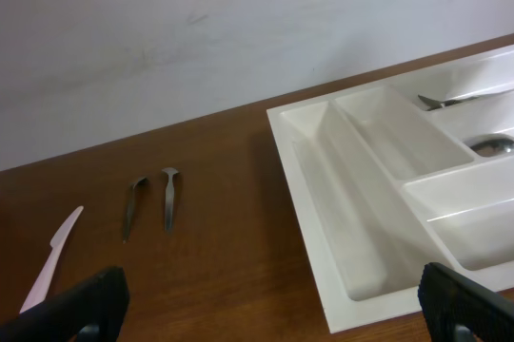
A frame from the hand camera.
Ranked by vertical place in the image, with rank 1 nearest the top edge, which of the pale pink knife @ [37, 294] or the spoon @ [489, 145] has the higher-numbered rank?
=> the pale pink knife
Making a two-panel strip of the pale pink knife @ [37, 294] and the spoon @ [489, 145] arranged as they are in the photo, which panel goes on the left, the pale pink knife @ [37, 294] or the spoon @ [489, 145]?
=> the pale pink knife
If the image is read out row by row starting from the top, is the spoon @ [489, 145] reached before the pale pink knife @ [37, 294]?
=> yes
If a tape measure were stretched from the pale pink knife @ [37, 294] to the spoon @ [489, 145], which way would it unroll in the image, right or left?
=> right
